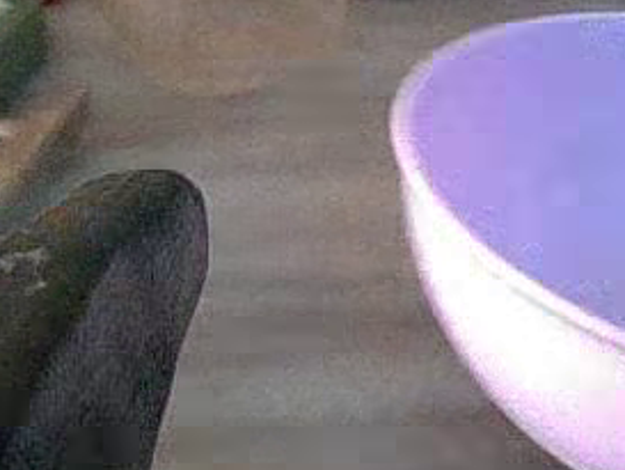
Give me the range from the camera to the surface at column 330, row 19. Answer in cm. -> 32.3
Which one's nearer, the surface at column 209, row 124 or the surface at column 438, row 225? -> surface at column 438, row 225
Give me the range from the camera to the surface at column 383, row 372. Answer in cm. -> 19.4
